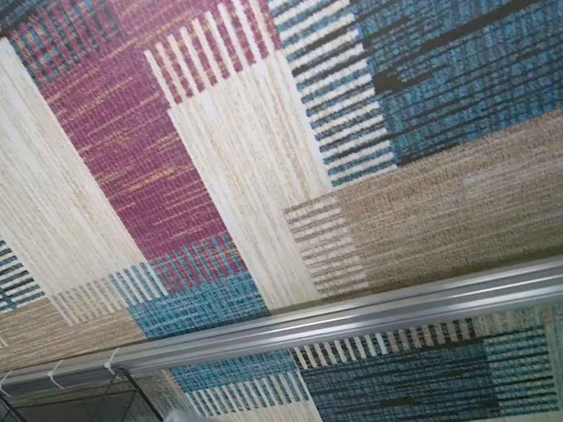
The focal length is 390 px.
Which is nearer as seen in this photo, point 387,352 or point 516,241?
point 516,241

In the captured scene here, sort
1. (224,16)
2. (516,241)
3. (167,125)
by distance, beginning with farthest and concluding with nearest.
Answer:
1. (516,241)
2. (167,125)
3. (224,16)

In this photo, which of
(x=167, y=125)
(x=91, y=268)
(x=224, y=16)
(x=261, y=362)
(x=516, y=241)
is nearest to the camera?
(x=224, y=16)

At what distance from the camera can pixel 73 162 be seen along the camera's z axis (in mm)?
470

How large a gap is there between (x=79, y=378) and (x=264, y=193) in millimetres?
420

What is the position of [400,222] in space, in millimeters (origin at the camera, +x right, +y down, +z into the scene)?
(134, 14, 480)

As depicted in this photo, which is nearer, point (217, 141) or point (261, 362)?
point (217, 141)

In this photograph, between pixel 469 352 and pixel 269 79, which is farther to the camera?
pixel 469 352

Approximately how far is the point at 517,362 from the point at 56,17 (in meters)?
0.682

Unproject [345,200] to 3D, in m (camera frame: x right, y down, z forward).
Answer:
(0.070, -0.009, 0.472)

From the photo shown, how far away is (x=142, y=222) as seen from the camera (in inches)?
19.82

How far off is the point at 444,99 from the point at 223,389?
510mm

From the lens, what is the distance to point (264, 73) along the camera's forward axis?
41.5 centimetres

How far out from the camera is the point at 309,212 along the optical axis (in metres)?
0.481

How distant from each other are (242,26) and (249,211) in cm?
19.2

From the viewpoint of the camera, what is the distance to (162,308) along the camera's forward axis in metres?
0.569

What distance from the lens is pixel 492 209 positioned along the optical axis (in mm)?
466

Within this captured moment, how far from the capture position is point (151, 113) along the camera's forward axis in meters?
0.438

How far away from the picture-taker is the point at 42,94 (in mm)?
435

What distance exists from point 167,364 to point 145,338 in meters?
0.094

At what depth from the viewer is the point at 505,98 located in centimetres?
41.6

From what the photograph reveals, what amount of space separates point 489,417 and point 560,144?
0.377 metres

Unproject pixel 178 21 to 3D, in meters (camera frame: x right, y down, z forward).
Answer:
(-0.105, -0.177, 0.397)
